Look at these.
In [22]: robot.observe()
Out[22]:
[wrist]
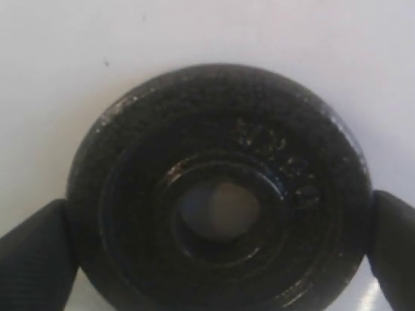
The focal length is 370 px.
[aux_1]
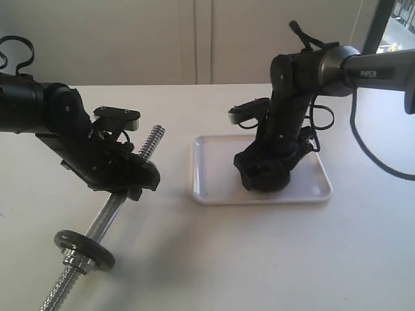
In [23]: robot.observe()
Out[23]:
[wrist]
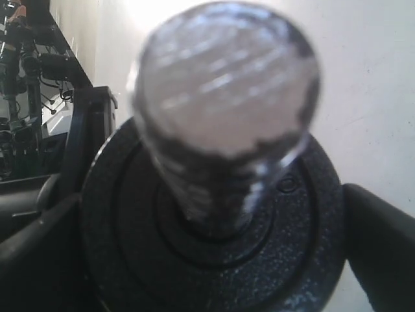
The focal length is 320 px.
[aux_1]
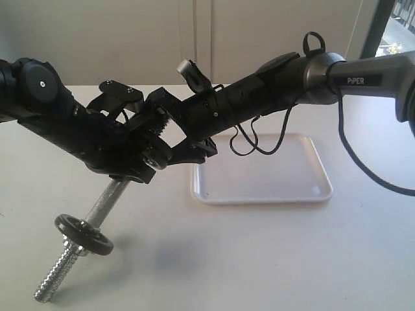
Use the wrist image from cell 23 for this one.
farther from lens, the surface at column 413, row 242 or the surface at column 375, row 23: The surface at column 375, row 23.
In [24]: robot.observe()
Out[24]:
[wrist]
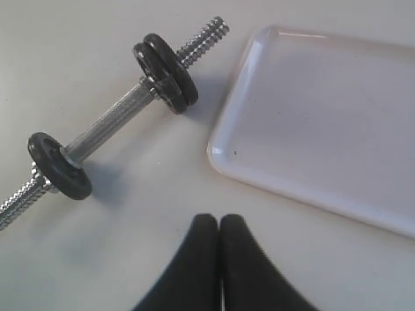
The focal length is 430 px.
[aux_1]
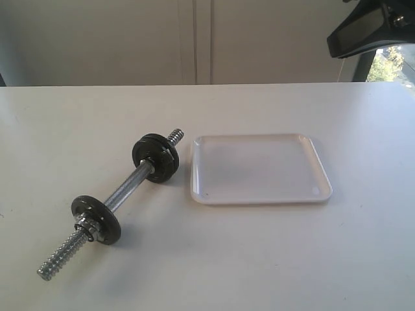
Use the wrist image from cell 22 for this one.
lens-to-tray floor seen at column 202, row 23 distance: 119 millimetres.
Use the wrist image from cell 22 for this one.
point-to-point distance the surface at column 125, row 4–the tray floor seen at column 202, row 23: 25 millimetres.
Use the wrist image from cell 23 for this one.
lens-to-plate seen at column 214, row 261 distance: 80 millimetres.
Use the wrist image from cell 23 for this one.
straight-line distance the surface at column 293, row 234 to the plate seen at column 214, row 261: 23 millimetres.
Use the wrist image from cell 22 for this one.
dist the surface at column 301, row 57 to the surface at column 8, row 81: 98 millimetres.
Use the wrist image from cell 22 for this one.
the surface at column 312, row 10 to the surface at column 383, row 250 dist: 77 millimetres.
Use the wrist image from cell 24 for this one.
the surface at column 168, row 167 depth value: 534 millimetres.
